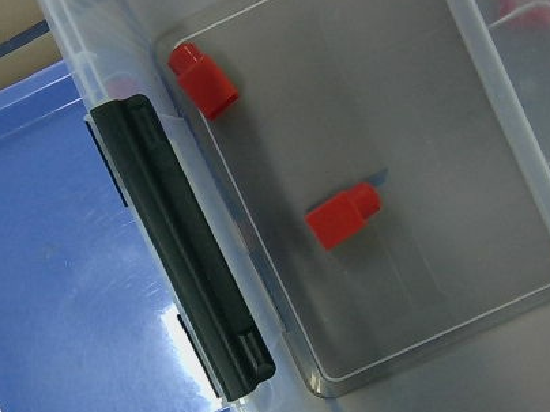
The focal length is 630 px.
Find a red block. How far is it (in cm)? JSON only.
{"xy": [339, 218], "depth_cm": 48.2}
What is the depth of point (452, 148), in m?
0.508
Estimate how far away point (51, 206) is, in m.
0.524
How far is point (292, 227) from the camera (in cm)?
51.6
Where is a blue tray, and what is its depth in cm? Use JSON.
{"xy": [19, 280], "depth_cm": 52.8}
